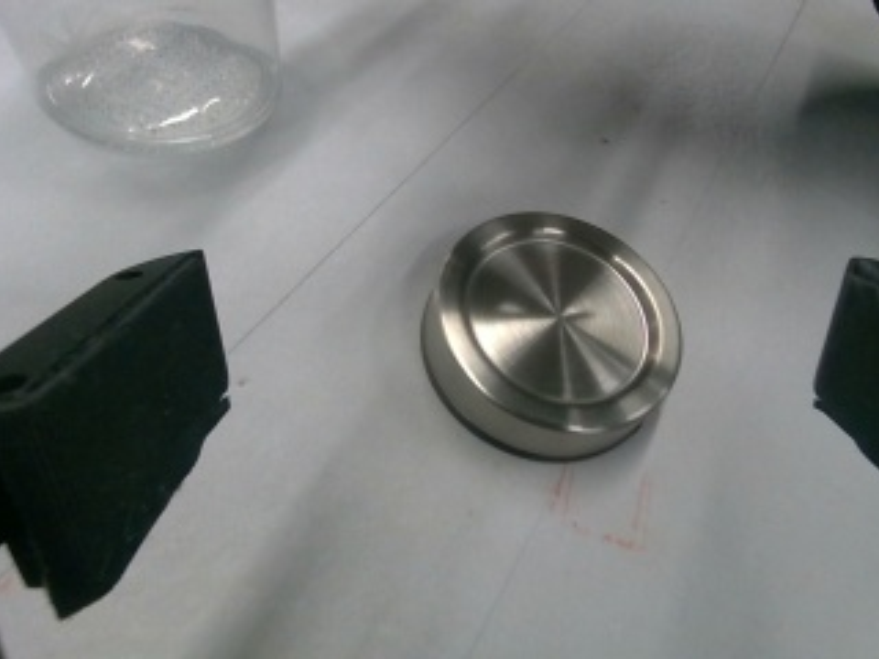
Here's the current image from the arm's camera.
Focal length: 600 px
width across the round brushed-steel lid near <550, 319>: 69 mm
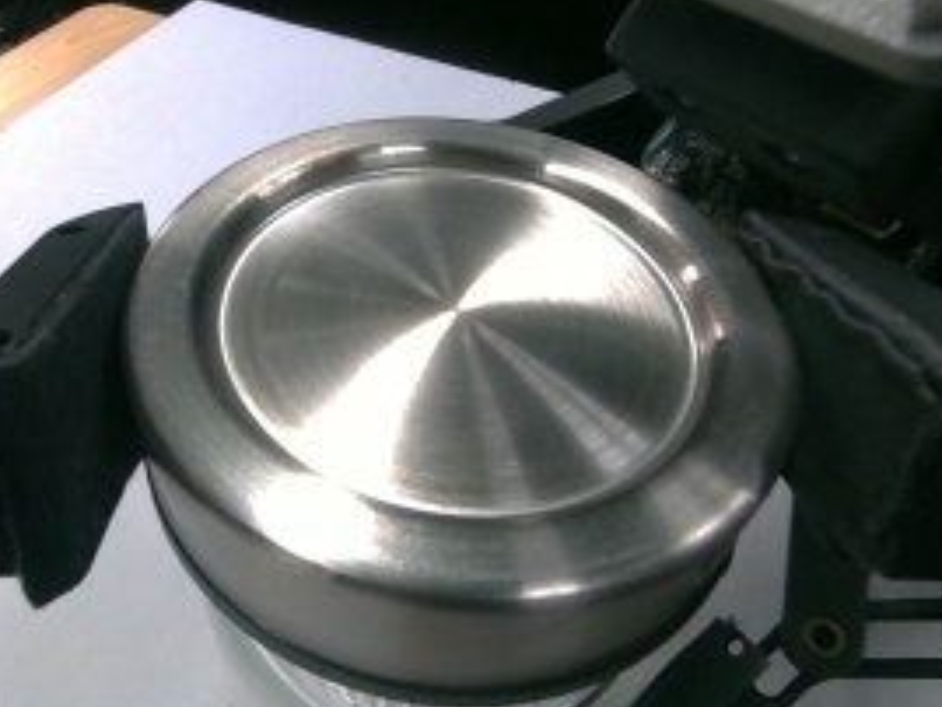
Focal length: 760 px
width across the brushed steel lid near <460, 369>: 68 mm
